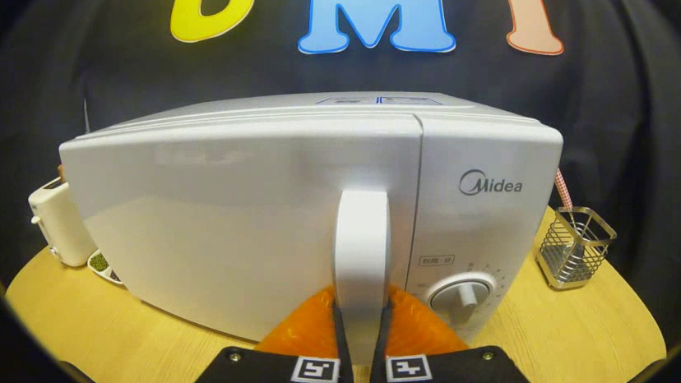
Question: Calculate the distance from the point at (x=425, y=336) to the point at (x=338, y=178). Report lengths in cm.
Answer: approx. 8.2 cm

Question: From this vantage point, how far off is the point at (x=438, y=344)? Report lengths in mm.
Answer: approx. 80 mm

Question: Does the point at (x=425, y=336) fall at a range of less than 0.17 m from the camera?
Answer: yes

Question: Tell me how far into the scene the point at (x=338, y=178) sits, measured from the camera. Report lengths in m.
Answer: approx. 0.110 m

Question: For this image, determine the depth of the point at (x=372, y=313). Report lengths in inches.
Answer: approx. 4.3 in

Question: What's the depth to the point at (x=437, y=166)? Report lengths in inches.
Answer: approx. 4.0 in

